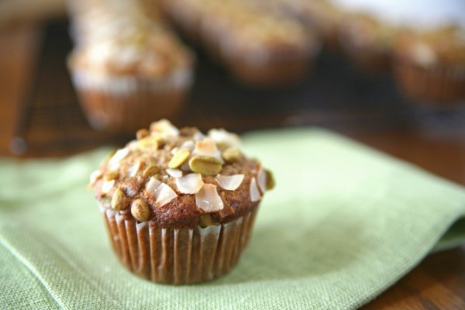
Tell me the distance from the viewpoint to the paper muffin liner near (178,247). Give it in inches.
approximately 11.6 inches
What's the depth of the muffin near (180,202) in this frame (inches)?
approximately 11.2 inches
Of point (13,177) and the pistachio piece near (205,165), which is a longer way from the camera?
point (13,177)
From where this photo was taken, how far away is the coconut flake near (224,137) (inches)?
approximately 12.7 inches
which is nearer, point (299,242) or the blurred muffin in background near (367,42)
point (299,242)
Report the depth value at point (115,110). Give it in inches.
approximately 18.2 inches
Check whether the distance from the camera to point (442,114) exceeds 10 inches. Write 1 for yes and 0 for no.
1
Find the real distance, not the image one, between the blurred muffin in background near (367,42) and the muffin near (180,202). Give it in inches.
approximately 13.1 inches
